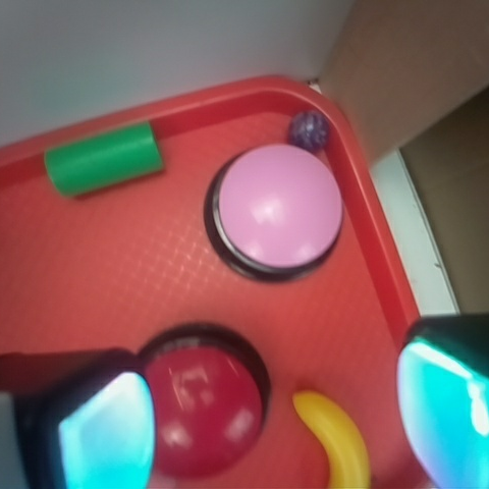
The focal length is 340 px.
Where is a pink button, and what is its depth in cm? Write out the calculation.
Location: (275, 207)
Edge pixels: (232, 162), (324, 254)
Apparent size = √((324 - 232)² + (254 - 162)²) = 130 px
Real size ≈ 7.2 cm
Depth = focal length × real size / apparent size = 340 × 7.2 / 130 = 18.8 cm
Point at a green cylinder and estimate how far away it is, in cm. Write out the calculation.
Location: (104, 157)
Edge pixels: (49, 176), (156, 144)
Apparent size = √((156 - 49)² + (176 - 144)²) = 112 px
Real size ≈ 6.1 cm
Depth = focal length × real size / apparent size = 340 × 6.1 / 112 = 18.5 cm
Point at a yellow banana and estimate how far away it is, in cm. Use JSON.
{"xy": [336, 437], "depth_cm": 18.8}
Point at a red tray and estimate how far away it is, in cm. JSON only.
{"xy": [373, 235], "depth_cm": 21.8}
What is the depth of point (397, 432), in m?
0.222
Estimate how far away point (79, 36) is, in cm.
14.1
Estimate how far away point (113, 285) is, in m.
0.202
